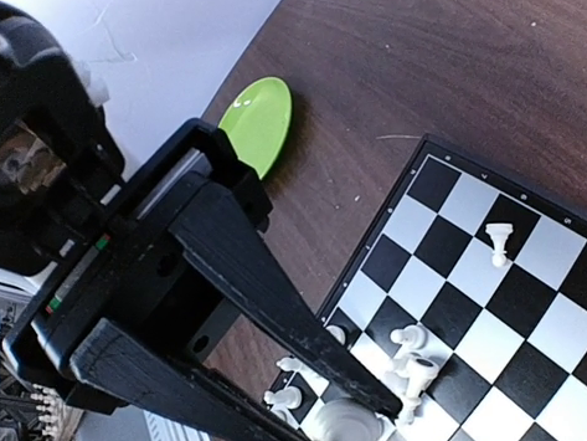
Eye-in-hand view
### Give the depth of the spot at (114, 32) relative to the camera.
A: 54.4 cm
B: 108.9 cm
A: 54.4 cm

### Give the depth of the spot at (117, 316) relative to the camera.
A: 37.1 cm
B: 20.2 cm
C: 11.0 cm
C: 11.0 cm

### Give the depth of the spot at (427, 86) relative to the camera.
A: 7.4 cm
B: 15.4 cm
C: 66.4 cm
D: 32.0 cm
D: 32.0 cm

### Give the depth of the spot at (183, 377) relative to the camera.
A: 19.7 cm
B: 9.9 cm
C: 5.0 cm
B: 9.9 cm

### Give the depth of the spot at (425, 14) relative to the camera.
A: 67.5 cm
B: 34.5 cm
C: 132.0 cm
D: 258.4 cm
B: 34.5 cm

